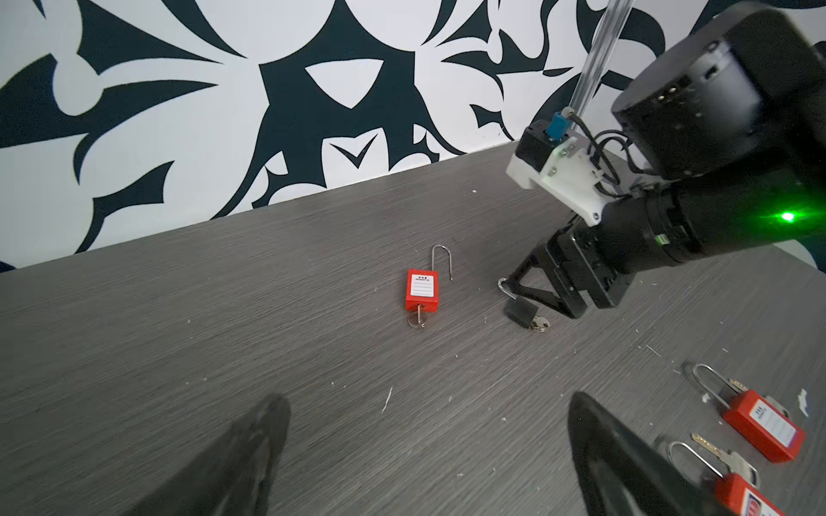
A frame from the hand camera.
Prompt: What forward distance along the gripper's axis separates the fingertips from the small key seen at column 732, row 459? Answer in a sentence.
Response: Along where the gripper points, the separation between its tips and the small key seen at column 732, row 459 is 3.6 inches.

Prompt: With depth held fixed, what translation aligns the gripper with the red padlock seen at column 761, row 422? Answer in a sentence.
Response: In the wrist camera view, aligning the jaws with the red padlock seen at column 761, row 422 takes a move of 12.8 inches to the right and 7.0 inches down.

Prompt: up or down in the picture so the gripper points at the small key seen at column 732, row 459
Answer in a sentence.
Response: Aiming the end effector at the small key seen at column 732, row 459 requires, in the camera image, a move down.

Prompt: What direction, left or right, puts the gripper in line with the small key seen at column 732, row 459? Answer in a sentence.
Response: The side of the gripper that the small key seen at column 732, row 459 is on is the right.

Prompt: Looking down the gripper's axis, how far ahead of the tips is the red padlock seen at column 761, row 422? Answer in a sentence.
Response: In the gripper's forward direction, the gap from the tips to the red padlock seen at column 761, row 422 measures 4.3 inches.

